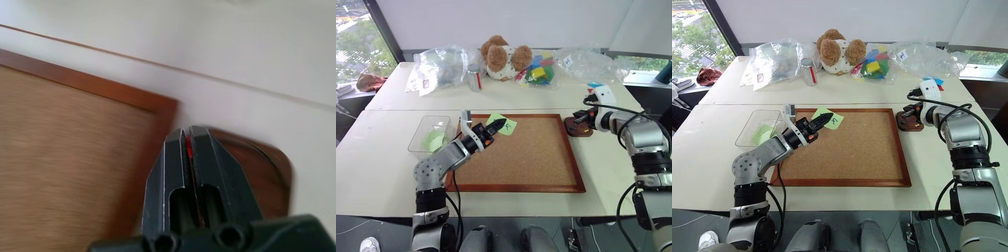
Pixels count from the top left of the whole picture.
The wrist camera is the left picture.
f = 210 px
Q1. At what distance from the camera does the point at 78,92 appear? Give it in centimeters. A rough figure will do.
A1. 17 cm

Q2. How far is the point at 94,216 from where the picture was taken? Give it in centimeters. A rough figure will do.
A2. 13 cm

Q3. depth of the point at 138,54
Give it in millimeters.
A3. 195 mm

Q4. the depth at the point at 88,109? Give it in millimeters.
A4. 163 mm

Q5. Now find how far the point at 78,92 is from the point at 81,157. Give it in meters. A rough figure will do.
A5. 0.06 m

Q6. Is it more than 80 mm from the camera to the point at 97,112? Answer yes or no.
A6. Yes

